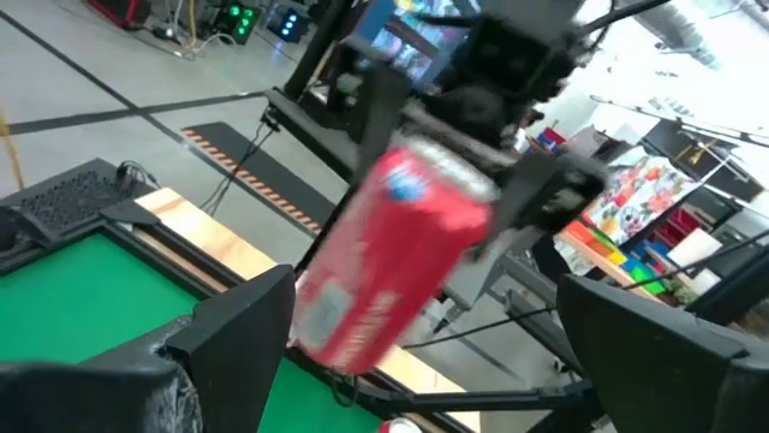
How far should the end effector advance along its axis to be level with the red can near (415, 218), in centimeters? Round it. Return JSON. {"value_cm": 6}
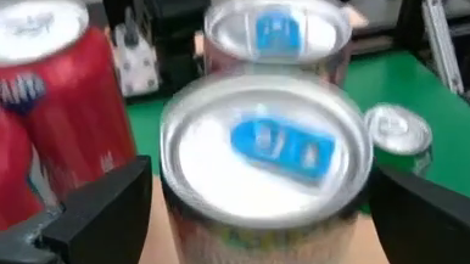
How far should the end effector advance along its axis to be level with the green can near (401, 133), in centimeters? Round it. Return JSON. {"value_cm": 20}
